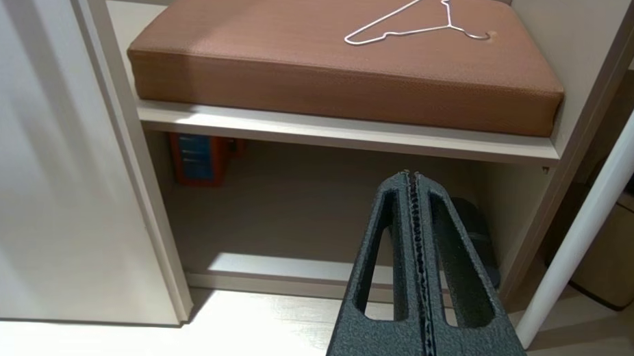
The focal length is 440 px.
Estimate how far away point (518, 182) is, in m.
0.84
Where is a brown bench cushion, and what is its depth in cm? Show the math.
Pixel: (242, 48)
Edge pixels: (143, 30), (550, 69)
Size in the image = sqrt((550 - 143)**2 + (69 - 30)**2) = 409 px
Actual size ~ 65.5 cm
Distance = focal length * actual size / size in the image = 440 * 65.5 / 409 = 70.5 cm
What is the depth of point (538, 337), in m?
0.92
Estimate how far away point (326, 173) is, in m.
1.16
